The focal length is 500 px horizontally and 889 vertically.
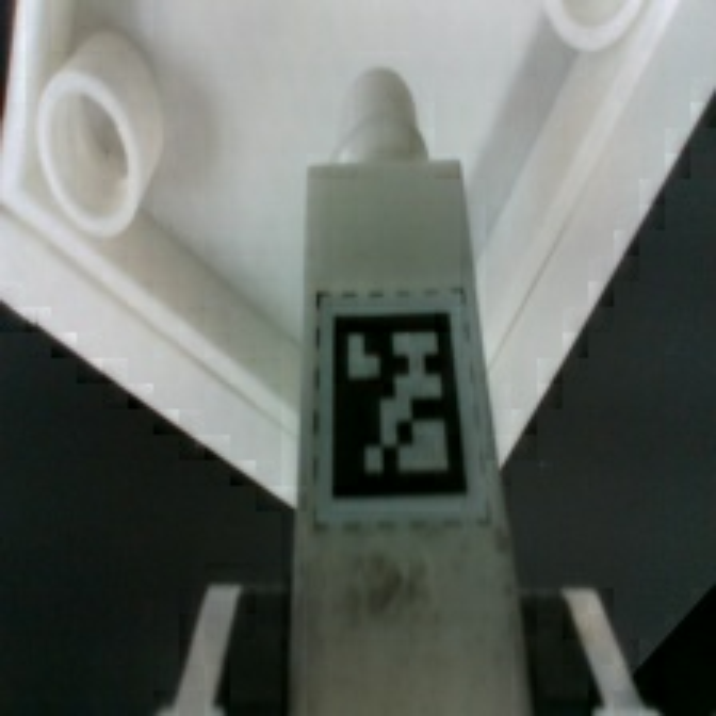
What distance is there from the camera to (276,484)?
8.35 inches

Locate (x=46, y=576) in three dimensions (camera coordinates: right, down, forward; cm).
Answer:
(-17.2, 6.9, 27.5)

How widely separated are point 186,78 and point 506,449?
5.64 inches

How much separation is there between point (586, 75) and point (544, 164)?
0.021 meters

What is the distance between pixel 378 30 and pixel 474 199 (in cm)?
5.2

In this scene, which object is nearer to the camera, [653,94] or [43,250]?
[653,94]

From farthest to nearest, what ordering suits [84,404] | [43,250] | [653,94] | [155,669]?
1. [155,669]
2. [84,404]
3. [43,250]
4. [653,94]

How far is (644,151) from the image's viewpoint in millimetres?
160

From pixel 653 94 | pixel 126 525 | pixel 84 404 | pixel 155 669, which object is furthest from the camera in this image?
pixel 155 669

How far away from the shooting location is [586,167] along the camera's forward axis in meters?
0.165

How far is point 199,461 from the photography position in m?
0.245

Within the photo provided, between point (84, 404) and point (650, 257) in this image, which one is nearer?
point (650, 257)

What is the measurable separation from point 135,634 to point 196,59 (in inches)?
7.82

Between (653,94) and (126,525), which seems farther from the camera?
(126,525)

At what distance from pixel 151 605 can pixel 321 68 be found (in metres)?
0.198

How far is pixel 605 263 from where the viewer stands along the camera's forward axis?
0.568 feet

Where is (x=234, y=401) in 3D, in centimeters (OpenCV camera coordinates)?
(-5.0, 1.1, 19.9)

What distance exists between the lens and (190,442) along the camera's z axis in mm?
241

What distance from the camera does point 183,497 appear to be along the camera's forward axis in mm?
252

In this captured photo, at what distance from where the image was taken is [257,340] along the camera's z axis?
204mm

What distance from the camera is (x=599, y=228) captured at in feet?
0.556

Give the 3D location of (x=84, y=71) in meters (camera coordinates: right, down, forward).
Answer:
(-0.087, -0.049, 0.158)

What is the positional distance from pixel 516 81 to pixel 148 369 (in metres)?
0.149
